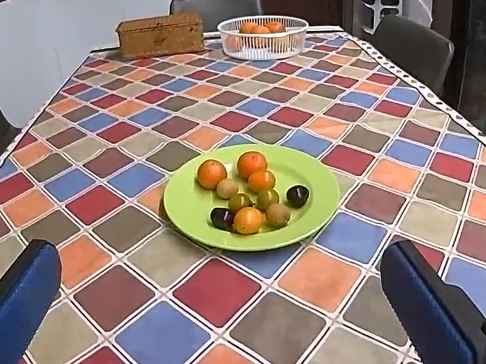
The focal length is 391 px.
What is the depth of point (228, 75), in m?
0.902
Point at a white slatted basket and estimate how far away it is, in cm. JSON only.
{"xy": [262, 45], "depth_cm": 96.2}
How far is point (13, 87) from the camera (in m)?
1.513
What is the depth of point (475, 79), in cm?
171.5
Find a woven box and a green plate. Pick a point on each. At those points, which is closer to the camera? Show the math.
Woven box: at (160, 37), depth ≈ 107.6 cm
Green plate: at (314, 190), depth ≈ 47.0 cm
Compare the depths: 47.0 < 107.6
Answer: green plate
